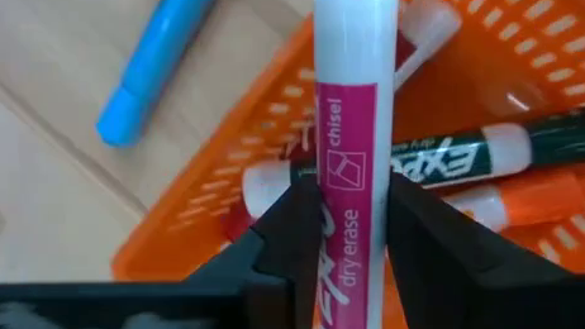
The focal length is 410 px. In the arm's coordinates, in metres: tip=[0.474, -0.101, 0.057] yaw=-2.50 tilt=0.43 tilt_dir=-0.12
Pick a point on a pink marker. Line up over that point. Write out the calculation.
Pink marker: pixel (353, 15)
Where the gripper would land: (359, 194)
Error right in the picture ≈ 0.004 m
Error up in the picture ≈ 0.042 m
Picture right, in the arm's axes = (cos(yaw), sin(yaw)) = (cos(-2.50), sin(-2.50)) = (-0.801, -0.598)
Picture up, in the arm's axes = (-sin(yaw), cos(yaw)) = (0.598, -0.801)
Move = error right × picture right + error up × picture up = 0.004 × (-0.801, -0.598) + 0.042 × (0.598, -0.801) = (0.022, -0.036) m
New position = tip + move = (0.474, -0.101) + (0.022, -0.036) = (0.496, -0.137) m
Distance to move = √(0.022² + (-0.036)²) = 0.042 m
Already lined up (within 0.02 m)? 0.042 ≥ 0.02, so no
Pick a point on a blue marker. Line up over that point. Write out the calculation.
Blue marker: pixel (142, 85)
Where the gripper would land: (359, 194)
Error right in the picture ≈ -0.103 m
Error up in the picture ≈ 0.031 m
Picture right, in the arm's axes = (cos(yaw), sin(yaw)) = (cos(-2.50), sin(-2.50)) = (-0.801, -0.598)
Picture up, in the arm's axes = (-sin(yaw), cos(yaw)) = (0.598, -0.801)
Move = error right × picture right + error up × picture up = -0.103 × (-0.801, -0.598) + 0.031 × (0.598, -0.801) = (0.101, 0.037) m
New position = tip + move = (0.474, -0.101) + (0.101, 0.037) = (0.575, -0.064) m
Distance to move = √(0.101² + 0.037²) = 0.108 m
Already lined up (within 0.02 m)? 0.108 ≥ 0.02, so no
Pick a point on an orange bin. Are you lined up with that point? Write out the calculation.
Orange bin: pixel (551, 41)
Where the gripper would land: (359, 194)
Error right in the picture ≈ 0.050 m
Error up in the picture ≈ 0.042 m
Picture right, in the arm's axes = (cos(yaw), sin(yaw)) = (cos(-2.50), sin(-2.50)) = (-0.801, -0.598)
Picture up, in the arm's axes = (-sin(yaw), cos(yaw)) = (0.598, -0.801)
Move = error right × picture right + error up × picture up = 0.050 × (-0.801, -0.598) + 0.042 × (0.598, -0.801) = (-0.015, -0.064) m
New position = tip + move = (0.474, -0.101) + (-0.015, -0.064) = (0.459, -0.165) m
Distance to move = √((-0.015)² + (-0.064)²) = 0.066 m
Lined up (within 0.02 m)? 0.066 ≥ 0.02, so no
